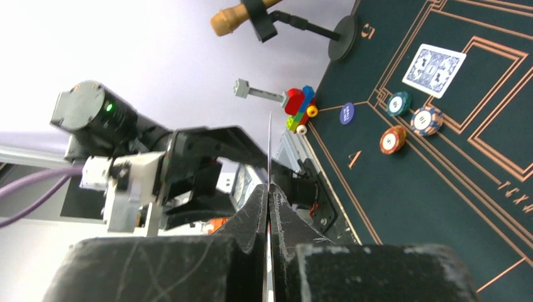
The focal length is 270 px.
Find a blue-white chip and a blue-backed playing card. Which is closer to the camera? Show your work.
Blue-white chip: at (349, 108), depth ≈ 58.7 cm
Blue-backed playing card: at (437, 62), depth ≈ 40.3 cm
Depths: 40.3 < 58.7
Closer to the camera: blue-backed playing card
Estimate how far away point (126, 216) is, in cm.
24.1
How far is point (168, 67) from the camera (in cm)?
70.1
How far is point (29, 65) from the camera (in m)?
0.640
